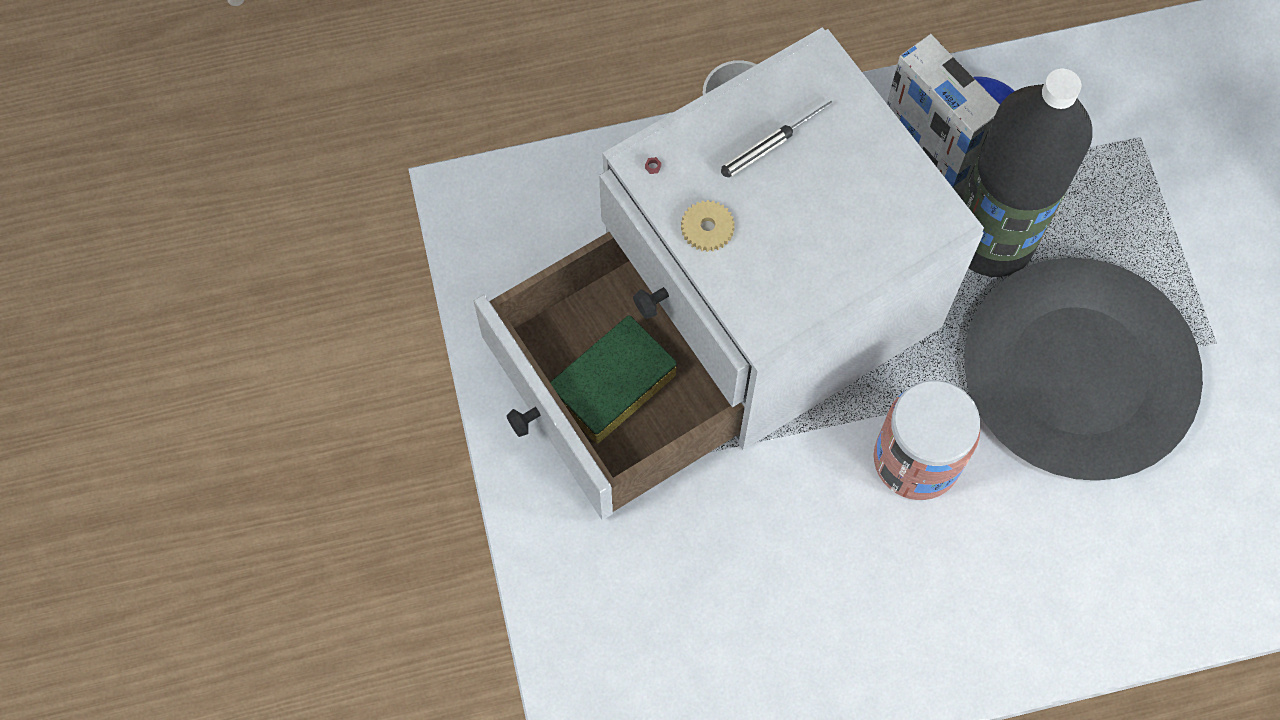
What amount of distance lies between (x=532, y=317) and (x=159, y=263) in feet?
3.531

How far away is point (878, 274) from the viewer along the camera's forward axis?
4.873 ft

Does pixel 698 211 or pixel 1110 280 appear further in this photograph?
pixel 1110 280

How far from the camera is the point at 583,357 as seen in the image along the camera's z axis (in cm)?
164.7

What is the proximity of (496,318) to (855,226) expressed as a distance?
1.137 feet

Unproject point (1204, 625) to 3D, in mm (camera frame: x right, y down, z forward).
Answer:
(529, 249, 1601)

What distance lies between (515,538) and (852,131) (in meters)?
0.497

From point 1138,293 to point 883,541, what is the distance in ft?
1.200

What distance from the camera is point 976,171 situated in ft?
5.260

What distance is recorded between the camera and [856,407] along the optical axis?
167.7cm

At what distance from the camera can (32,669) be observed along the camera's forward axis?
92.86 inches

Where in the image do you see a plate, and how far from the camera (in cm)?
(1083, 369), 168.7 cm

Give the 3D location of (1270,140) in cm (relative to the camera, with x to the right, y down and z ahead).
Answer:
(65.8, -22.9, 178.1)

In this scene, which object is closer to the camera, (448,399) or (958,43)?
(448,399)

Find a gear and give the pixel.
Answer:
(713, 216)

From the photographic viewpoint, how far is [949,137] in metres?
1.629

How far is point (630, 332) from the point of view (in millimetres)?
1657

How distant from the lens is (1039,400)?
5.497 feet

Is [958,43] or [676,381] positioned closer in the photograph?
[676,381]
